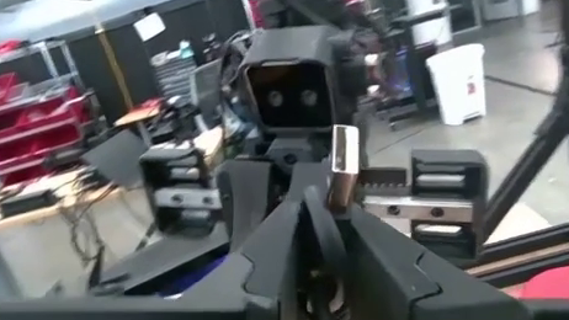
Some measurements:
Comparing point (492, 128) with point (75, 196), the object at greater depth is point (492, 128).
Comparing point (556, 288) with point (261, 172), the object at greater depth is point (556, 288).
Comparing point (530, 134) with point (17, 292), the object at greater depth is point (530, 134).
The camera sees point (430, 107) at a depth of 4.04 m.
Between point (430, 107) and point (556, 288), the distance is 3.80 m.
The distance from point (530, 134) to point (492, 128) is 0.34 m.
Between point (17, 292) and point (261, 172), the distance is 2.92 m.
